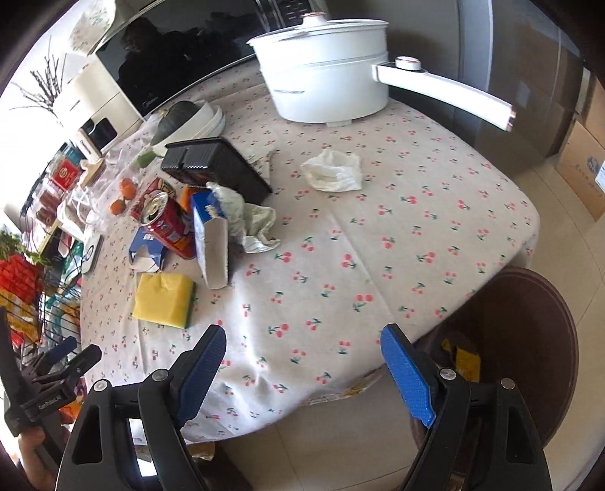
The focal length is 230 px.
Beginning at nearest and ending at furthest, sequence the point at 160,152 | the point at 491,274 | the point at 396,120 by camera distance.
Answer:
the point at 491,274
the point at 396,120
the point at 160,152

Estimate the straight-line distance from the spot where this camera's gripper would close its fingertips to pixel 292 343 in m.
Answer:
0.073

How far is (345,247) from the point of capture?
0.226m

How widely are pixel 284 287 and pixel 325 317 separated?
51mm

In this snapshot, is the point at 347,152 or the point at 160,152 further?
the point at 160,152

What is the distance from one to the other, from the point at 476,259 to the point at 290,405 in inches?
8.92

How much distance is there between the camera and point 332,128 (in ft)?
1.092

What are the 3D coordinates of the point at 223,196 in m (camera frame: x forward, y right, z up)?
(0.206, -0.077, 0.066)

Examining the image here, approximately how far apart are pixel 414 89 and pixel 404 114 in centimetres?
9.6

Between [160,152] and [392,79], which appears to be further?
[160,152]

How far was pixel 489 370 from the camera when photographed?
0.333 metres

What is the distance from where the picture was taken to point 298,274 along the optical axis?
0.225 meters

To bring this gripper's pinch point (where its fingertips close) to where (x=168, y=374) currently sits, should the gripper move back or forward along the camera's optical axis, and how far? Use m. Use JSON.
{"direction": "back", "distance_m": 0.062}

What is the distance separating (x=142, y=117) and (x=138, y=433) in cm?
60.3

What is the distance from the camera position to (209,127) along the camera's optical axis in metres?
0.360

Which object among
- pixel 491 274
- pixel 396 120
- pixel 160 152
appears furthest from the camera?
pixel 160 152

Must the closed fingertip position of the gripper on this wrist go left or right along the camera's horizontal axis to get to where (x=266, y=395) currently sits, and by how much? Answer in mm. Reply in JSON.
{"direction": "left", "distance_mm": 35}

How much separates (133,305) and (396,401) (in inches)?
20.66

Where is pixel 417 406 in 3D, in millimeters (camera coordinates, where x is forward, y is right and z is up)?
(64, 40, -50)

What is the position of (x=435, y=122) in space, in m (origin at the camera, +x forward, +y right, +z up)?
(0.294, 0.222, 0.243)

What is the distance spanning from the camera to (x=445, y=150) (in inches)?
10.22

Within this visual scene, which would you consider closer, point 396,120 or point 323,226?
point 323,226

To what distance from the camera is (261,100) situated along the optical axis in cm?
43.5

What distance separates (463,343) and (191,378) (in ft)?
1.729

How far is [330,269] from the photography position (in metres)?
0.219

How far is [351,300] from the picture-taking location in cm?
19.9

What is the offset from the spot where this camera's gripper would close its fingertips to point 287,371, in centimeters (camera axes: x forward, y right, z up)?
(5.4, -1.5, -5.4)
